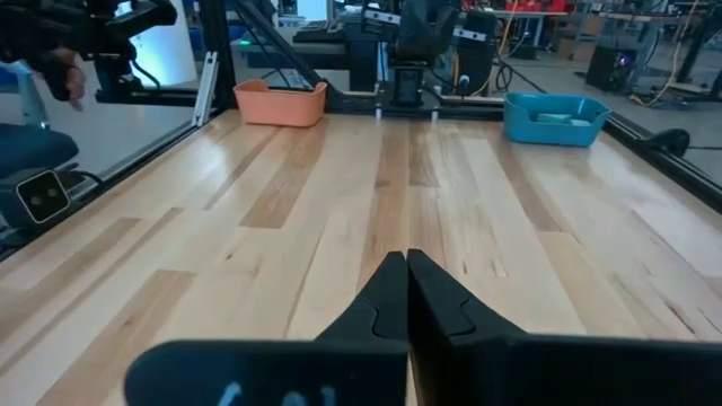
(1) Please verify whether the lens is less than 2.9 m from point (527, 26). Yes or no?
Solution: No
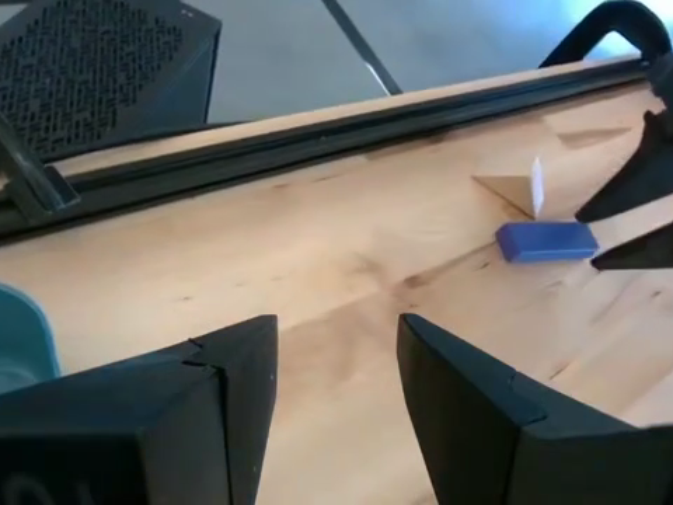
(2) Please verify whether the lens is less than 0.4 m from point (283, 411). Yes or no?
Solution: Yes
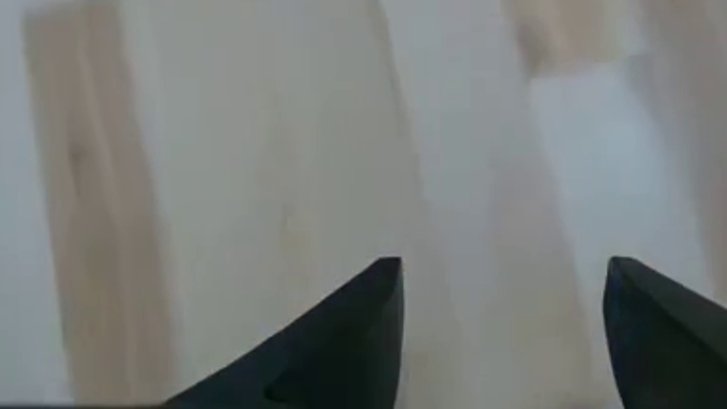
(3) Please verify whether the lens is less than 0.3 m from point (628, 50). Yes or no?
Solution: Yes
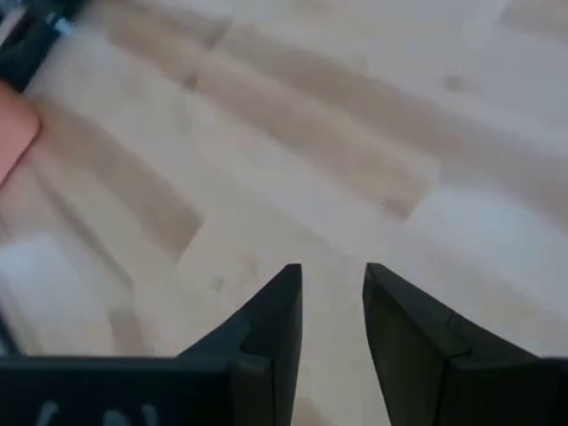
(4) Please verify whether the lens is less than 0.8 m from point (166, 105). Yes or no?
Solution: Yes
